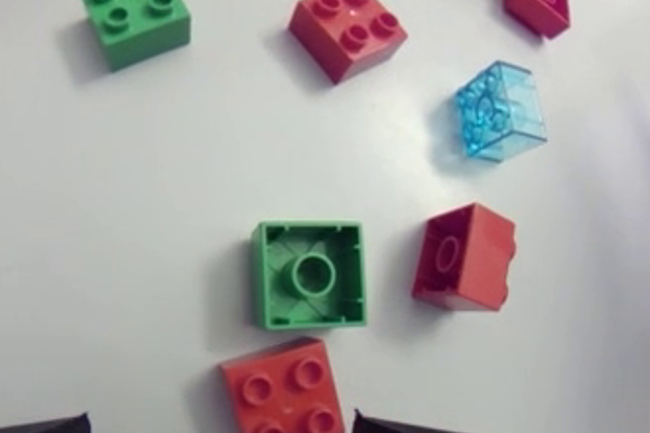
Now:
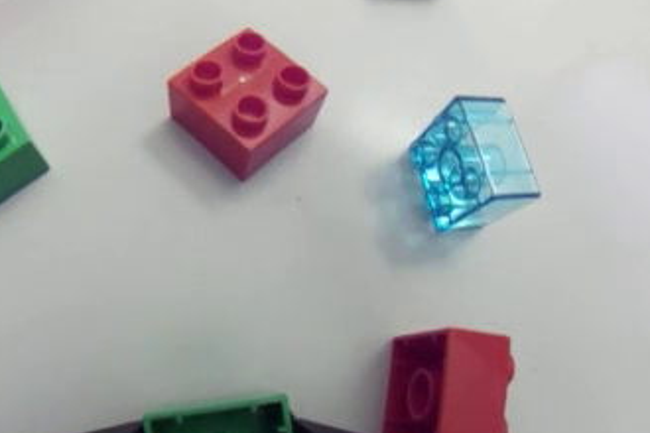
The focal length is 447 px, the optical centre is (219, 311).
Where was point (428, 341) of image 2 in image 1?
[457, 215]
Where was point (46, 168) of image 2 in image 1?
[187, 41]
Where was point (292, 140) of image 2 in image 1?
[376, 65]
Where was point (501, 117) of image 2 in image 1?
[527, 83]
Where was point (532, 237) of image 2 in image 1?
[538, 182]
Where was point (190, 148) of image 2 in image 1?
[298, 53]
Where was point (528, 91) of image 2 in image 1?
[554, 79]
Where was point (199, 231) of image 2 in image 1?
[300, 111]
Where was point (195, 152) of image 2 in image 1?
[304, 57]
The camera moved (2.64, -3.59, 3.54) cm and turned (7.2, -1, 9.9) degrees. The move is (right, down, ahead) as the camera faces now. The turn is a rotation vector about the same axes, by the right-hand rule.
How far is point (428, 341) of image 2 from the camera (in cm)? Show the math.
Same point in image 1: (457, 215)
Lens distortion: too large to triangulate
Depth by eye ≈ 10.1 cm
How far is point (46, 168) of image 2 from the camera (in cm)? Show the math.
Same point in image 1: (187, 41)
Lens distortion: too large to triangulate
Depth by eye ≈ 12.0 cm
